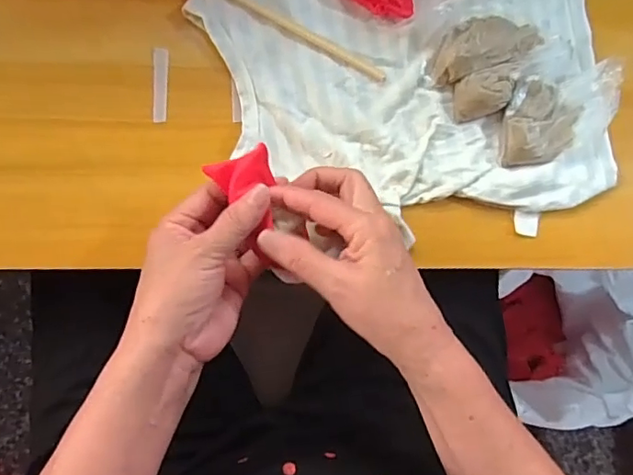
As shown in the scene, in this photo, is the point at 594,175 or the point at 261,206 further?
the point at 594,175

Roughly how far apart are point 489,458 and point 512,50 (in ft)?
1.02

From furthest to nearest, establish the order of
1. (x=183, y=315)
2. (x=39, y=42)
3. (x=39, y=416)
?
(x=39, y=416)
(x=39, y=42)
(x=183, y=315)

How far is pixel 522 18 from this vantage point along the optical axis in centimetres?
46.0

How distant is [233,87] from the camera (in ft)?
1.37

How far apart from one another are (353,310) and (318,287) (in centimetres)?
2.5

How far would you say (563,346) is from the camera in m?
0.92

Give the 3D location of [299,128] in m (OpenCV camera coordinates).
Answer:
(-0.013, -0.085, 0.416)

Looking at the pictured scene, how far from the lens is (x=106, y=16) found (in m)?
0.41

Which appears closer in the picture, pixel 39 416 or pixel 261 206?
pixel 261 206

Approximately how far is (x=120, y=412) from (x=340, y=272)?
0.492 feet

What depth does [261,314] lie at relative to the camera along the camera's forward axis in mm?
561

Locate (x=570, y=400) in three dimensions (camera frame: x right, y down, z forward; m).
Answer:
(0.325, 0.208, 0.687)

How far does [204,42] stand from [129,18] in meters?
0.06

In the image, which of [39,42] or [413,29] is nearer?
[39,42]

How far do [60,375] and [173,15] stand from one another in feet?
1.00

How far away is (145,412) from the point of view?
31.1cm

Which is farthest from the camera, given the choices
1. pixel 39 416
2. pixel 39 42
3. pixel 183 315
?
pixel 39 416

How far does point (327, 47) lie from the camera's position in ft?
1.42

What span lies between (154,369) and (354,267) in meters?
0.13

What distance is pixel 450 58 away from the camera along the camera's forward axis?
0.44 metres

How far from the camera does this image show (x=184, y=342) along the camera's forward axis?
1.042 feet

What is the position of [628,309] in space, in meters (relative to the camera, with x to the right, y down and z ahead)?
(0.431, 0.099, 0.745)
